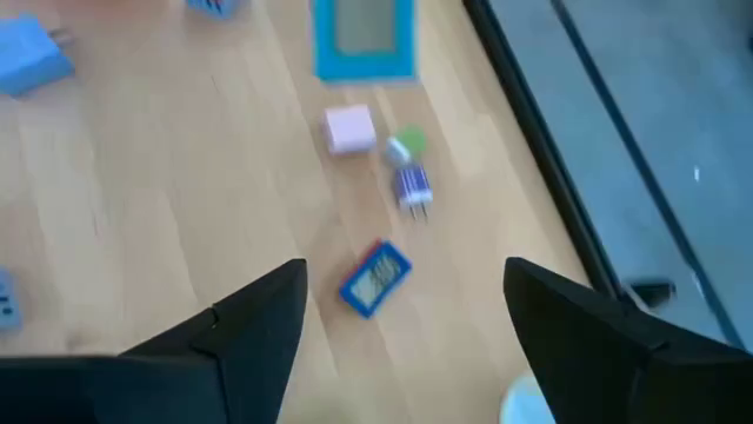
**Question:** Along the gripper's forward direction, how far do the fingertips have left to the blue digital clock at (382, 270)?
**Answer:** 201 millimetres

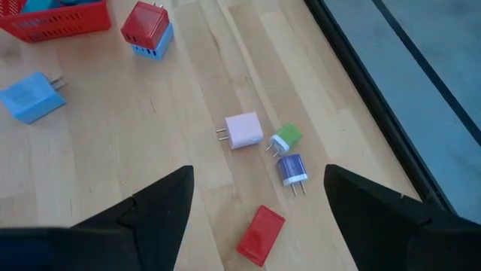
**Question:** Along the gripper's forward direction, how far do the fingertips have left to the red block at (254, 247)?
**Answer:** 126 millimetres

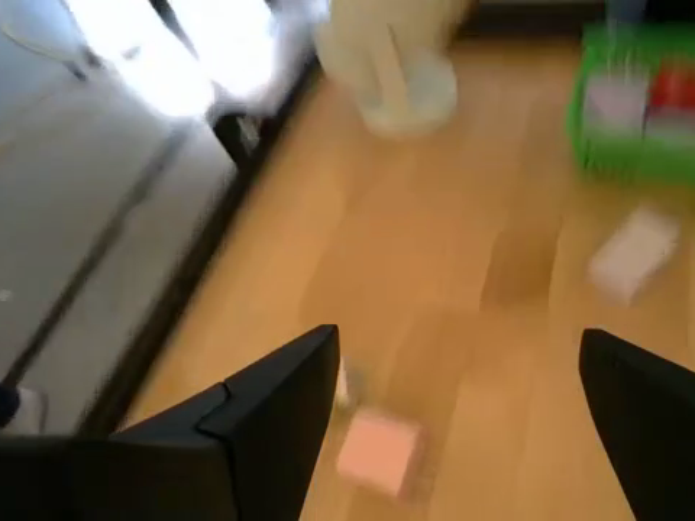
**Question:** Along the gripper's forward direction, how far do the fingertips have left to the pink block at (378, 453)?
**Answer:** 131 millimetres

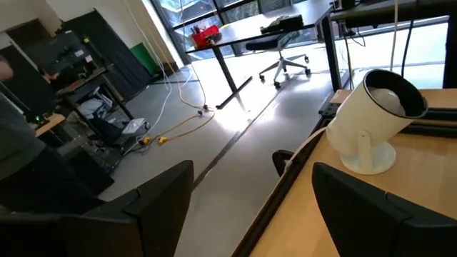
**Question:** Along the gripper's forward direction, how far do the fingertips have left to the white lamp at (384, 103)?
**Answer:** 281 millimetres

